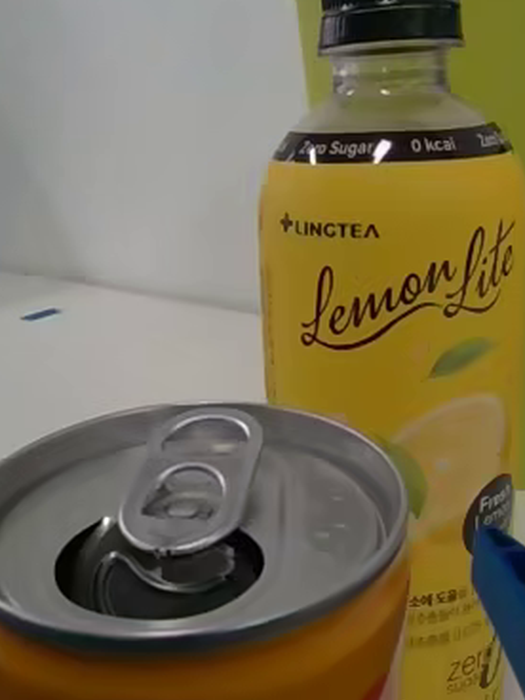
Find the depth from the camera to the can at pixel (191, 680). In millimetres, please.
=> 64 millimetres.
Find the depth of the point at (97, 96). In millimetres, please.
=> 686 millimetres.
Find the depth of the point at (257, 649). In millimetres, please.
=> 66 millimetres.
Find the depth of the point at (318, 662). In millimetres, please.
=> 68 millimetres.
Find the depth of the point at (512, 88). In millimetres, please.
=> 273 millimetres.
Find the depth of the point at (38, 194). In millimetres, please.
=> 783 millimetres.
